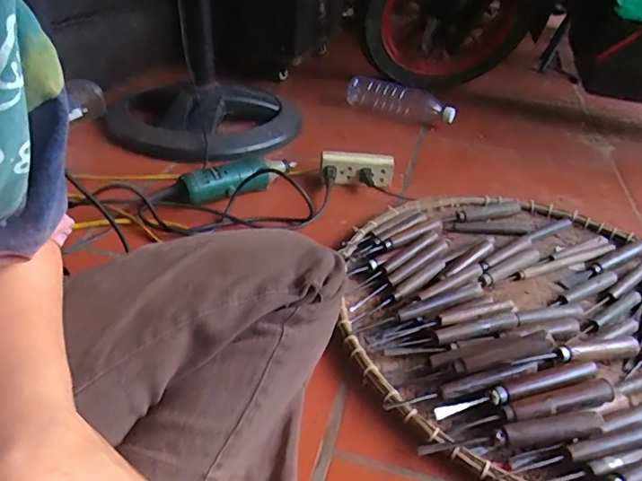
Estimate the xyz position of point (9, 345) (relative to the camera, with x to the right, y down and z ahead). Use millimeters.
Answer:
(-146, 50, 237)

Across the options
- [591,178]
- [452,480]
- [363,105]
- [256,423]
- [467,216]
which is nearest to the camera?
[256,423]

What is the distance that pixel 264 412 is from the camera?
40.5 cm

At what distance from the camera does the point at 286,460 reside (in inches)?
16.83

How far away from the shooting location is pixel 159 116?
49.50 inches

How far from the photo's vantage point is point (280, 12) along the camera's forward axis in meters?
1.28

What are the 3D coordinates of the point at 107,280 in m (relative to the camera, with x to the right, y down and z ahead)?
(-0.172, 0.032, 0.405)

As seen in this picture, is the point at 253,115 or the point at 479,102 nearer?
the point at 253,115

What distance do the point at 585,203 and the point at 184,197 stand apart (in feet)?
2.27

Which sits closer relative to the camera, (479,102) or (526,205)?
(526,205)

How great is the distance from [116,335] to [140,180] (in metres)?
0.58

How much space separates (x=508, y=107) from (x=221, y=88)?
2.560 ft

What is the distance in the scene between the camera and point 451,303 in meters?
0.59

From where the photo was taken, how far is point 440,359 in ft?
1.76

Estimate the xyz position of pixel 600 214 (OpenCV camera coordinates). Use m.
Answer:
(0.491, -0.047, 0.885)

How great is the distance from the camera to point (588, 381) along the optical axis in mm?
501

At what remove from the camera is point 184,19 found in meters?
0.95

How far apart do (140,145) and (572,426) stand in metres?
0.84

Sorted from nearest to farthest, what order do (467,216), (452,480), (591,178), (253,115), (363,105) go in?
(452,480) < (467,216) < (591,178) < (253,115) < (363,105)

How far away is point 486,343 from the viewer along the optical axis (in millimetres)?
549

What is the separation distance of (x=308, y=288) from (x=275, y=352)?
6.0cm

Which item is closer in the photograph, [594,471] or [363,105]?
[594,471]

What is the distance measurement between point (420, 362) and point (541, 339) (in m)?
0.13
